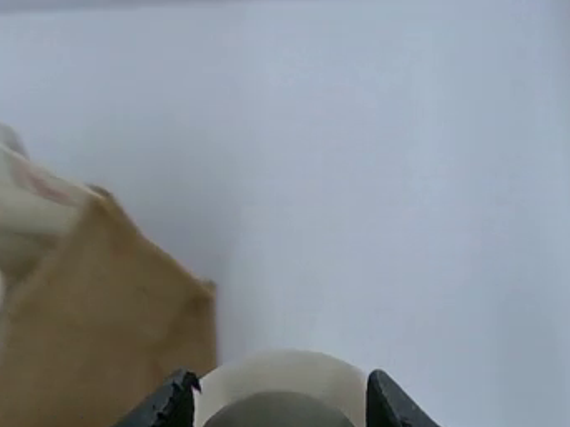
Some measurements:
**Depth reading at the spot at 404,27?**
Approximately 65.5 centimeters

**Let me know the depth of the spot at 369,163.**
Approximately 60.1 centimeters

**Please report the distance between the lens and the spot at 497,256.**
Approximately 56.3 centimeters

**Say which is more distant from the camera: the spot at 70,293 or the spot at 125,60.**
The spot at 125,60

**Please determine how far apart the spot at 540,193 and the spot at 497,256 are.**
Approximately 7.4 centimeters

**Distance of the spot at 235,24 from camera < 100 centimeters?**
Yes

